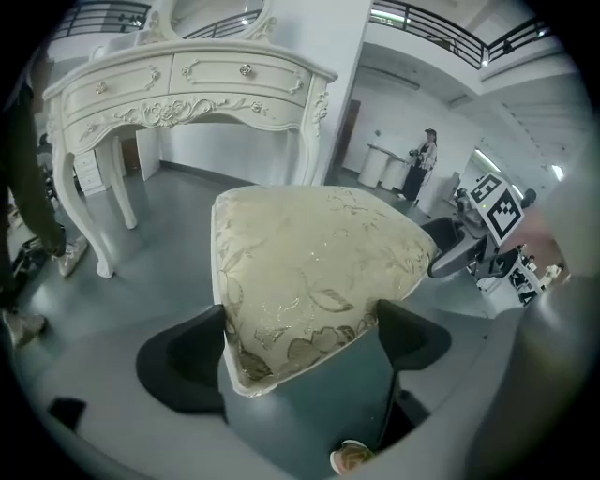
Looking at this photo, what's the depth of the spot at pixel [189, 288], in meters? 0.456 meters
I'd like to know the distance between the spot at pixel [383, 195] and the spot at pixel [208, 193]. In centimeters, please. 279.5 centimeters
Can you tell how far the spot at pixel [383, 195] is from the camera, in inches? 96.8 inches
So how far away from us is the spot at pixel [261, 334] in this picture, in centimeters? 7.3 centimeters
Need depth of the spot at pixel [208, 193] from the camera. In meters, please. 1.039 meters
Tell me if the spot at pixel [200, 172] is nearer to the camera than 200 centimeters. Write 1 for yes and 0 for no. 1
